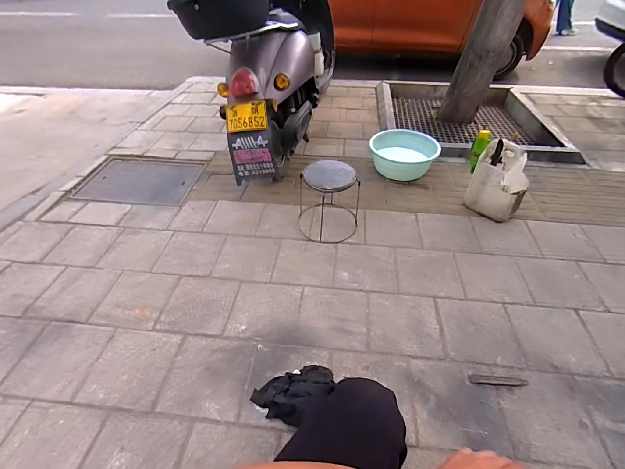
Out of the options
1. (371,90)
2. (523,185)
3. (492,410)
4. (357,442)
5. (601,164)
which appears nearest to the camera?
(357,442)

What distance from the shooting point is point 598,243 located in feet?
4.442

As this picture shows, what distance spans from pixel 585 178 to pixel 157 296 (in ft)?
7.108

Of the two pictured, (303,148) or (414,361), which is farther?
(303,148)

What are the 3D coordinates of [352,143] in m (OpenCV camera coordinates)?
(0.254, -0.574, 1.994)

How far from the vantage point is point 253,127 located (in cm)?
137.3

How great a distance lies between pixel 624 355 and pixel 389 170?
116.5 centimetres

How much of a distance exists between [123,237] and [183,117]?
1.221 m

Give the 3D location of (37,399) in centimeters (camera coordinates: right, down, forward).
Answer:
(-80.6, 48.6, 92.3)

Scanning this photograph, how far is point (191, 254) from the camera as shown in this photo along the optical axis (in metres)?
1.348

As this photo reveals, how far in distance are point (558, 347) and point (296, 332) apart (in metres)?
0.853

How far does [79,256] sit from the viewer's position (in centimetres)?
132.9

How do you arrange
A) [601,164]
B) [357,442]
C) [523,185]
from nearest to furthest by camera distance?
[357,442] → [523,185] → [601,164]

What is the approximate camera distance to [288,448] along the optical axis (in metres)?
0.458

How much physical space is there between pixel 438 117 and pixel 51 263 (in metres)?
2.444

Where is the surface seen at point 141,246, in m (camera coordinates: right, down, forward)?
(-0.746, 0.053, 1.375)

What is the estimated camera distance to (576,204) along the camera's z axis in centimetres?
154.2

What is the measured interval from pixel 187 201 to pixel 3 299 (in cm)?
79.2

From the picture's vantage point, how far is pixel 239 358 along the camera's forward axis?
1020 mm

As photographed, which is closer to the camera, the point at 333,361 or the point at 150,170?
the point at 333,361

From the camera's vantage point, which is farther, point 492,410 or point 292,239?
point 292,239

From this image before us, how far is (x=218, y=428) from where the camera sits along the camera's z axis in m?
0.870

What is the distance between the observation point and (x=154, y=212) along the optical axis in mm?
1544
